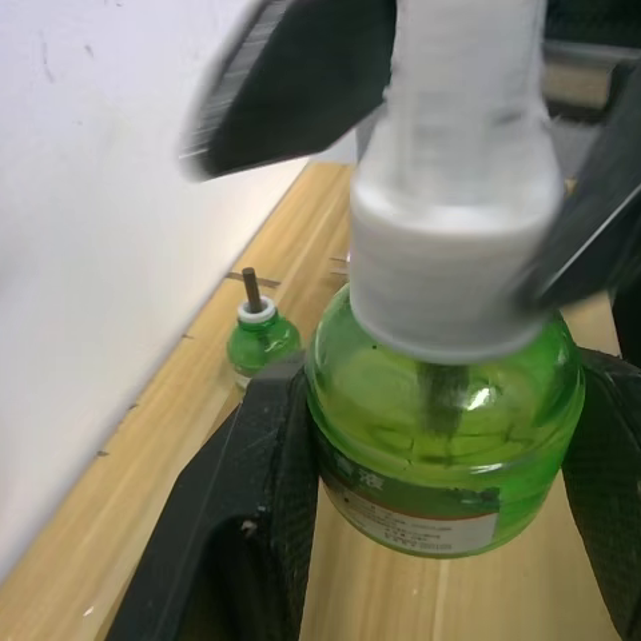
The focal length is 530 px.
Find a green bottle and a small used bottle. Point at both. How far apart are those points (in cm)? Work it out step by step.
Green bottle: at (446, 440), depth ≈ 6.5 cm
Small used bottle: at (258, 342), depth ≈ 30.4 cm
Gap in the image plane ≈ 8.5 cm
Depth gap = 30.4 - 6.5 = 23.9 cm
Distance = √(gap in the image plane² + depth gap²) = √(8.5² + 23.9²) = 25.4 cm
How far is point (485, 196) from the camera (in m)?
0.05
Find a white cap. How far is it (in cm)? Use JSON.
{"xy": [452, 200], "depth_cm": 5.4}
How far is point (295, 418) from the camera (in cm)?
7.2
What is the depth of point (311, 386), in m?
0.08
